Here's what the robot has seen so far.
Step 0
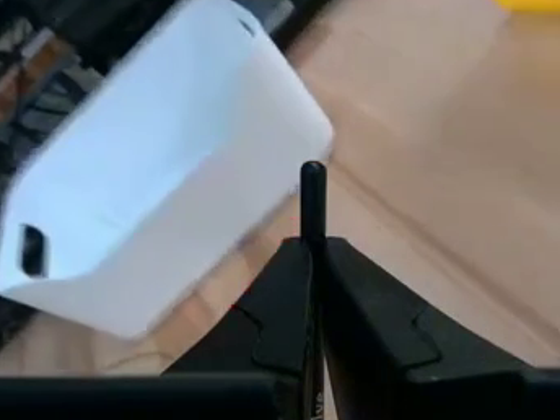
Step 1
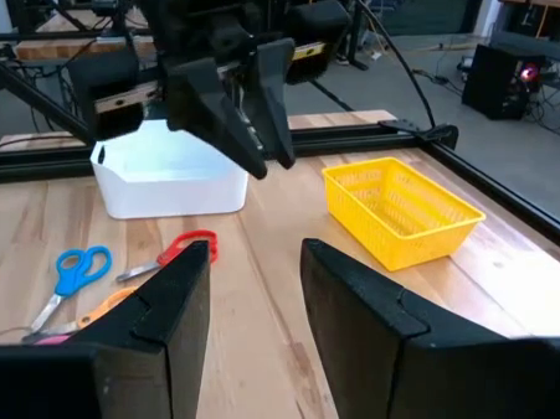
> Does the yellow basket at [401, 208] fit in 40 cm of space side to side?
Yes
